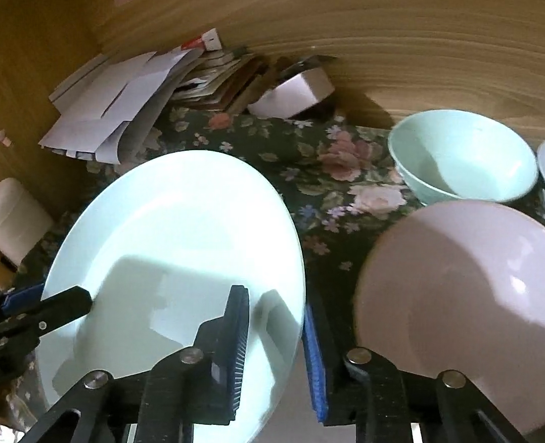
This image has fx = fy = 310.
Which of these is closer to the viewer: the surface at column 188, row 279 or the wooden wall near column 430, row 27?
The surface at column 188, row 279.
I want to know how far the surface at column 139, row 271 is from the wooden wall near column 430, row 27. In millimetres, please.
Best guess: 320 mm.
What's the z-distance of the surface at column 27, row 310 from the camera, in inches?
It's about 5.1 in away.
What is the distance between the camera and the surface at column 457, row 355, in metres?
About 0.167 m.
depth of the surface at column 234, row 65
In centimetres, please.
The depth is 29.9 cm.
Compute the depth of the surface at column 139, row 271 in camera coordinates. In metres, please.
The depth is 0.167 m.
